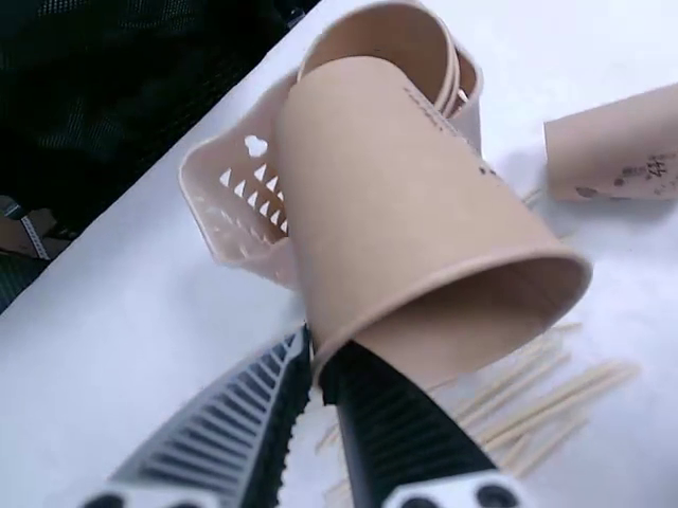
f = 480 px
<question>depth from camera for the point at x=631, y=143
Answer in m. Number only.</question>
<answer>0.266</answer>
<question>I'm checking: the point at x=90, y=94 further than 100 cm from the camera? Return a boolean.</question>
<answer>false</answer>
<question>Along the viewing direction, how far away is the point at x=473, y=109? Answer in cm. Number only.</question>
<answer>21.0</answer>
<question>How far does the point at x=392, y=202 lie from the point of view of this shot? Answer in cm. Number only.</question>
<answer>12.3</answer>
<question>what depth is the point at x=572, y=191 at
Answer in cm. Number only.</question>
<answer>30.1</answer>
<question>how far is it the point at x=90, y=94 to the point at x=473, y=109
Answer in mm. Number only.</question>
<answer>429</answer>
